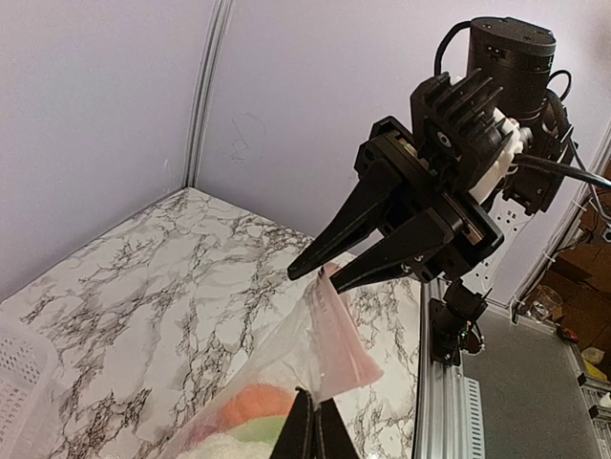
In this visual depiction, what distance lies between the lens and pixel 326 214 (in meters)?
0.846

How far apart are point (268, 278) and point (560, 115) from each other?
576 mm

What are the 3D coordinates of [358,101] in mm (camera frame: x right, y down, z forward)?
(109, -312, 704)

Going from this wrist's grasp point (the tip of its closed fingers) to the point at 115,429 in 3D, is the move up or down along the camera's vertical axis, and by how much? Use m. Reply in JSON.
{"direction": "down", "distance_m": 0.194}

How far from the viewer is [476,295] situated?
562 millimetres

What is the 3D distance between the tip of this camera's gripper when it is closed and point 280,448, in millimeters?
33

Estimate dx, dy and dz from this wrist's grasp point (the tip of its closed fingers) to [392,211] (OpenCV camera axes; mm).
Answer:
(51, -68, 107)

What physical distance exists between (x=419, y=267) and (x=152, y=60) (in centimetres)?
68.3

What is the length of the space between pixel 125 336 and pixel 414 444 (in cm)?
48.0

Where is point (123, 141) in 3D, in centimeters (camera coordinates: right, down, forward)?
(-40.6, -20.4, 59.4)

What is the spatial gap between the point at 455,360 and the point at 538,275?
398 millimetres

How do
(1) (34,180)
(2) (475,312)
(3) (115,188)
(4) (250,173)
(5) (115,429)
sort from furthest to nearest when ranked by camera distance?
1. (4) (250,173)
2. (3) (115,188)
3. (2) (475,312)
4. (1) (34,180)
5. (5) (115,429)

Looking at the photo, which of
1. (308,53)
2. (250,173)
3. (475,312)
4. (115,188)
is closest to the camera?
(475,312)

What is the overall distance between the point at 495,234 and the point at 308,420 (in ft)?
0.459

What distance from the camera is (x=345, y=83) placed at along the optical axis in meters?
0.694

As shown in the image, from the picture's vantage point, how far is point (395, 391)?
49.3 centimetres

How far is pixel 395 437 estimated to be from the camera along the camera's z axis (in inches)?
16.28

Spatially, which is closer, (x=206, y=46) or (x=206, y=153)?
(x=206, y=46)

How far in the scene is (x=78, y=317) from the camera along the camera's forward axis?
42.2 cm

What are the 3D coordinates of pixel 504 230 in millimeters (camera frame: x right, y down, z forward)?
(317, -8, 466)

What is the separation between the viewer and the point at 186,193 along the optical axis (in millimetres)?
854

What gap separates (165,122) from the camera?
70.9 cm

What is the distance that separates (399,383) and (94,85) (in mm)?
767

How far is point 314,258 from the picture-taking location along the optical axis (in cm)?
17.2

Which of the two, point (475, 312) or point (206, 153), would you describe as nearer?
point (475, 312)

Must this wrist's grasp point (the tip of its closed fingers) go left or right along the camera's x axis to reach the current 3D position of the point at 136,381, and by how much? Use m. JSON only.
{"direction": "left", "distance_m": 0.249}
